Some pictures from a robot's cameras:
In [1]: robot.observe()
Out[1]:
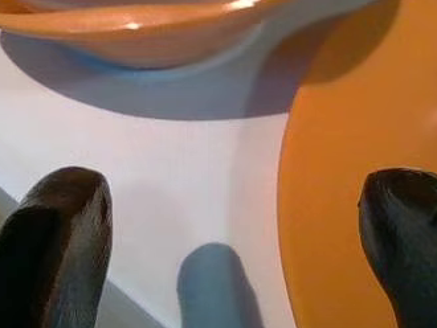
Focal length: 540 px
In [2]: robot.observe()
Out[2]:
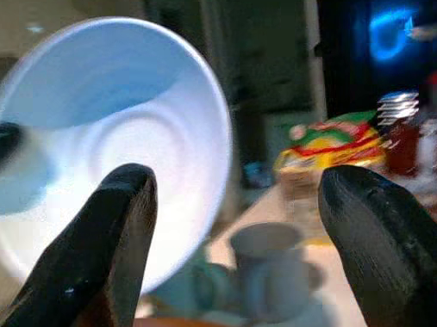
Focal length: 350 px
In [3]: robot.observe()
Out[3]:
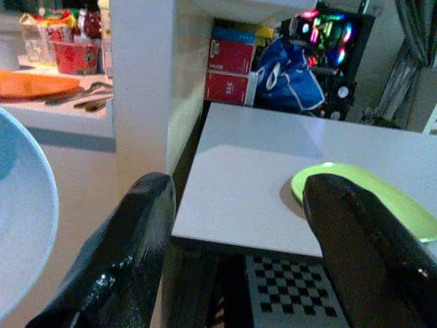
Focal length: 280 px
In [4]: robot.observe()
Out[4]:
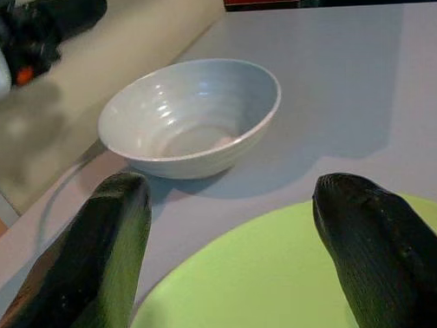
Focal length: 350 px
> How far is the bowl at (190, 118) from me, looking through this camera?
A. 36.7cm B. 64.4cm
A. 36.7cm
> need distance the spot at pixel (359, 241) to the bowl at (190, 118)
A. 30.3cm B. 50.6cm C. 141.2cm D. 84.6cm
A. 30.3cm
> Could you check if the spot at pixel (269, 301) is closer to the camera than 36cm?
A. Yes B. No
A. Yes
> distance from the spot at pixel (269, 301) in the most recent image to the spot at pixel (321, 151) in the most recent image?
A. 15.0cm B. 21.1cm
A. 15.0cm
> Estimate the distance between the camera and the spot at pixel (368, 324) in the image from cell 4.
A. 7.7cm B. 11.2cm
A. 7.7cm
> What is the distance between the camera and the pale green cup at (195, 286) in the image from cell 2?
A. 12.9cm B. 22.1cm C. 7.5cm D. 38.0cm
D. 38.0cm
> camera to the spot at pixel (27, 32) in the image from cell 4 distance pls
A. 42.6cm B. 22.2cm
B. 22.2cm
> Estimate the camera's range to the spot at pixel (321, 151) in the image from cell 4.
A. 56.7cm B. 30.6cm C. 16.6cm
B. 30.6cm
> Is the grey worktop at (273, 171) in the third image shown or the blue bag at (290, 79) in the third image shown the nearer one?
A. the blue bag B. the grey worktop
B. the grey worktop
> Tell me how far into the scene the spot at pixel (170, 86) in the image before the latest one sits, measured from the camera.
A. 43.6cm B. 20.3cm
A. 43.6cm
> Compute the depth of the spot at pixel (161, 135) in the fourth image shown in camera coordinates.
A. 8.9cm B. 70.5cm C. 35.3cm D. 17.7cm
C. 35.3cm
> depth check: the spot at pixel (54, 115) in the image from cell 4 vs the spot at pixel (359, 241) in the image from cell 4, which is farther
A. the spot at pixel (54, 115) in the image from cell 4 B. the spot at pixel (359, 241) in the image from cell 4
A. the spot at pixel (54, 115) in the image from cell 4
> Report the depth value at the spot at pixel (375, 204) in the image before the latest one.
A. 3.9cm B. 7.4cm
B. 7.4cm
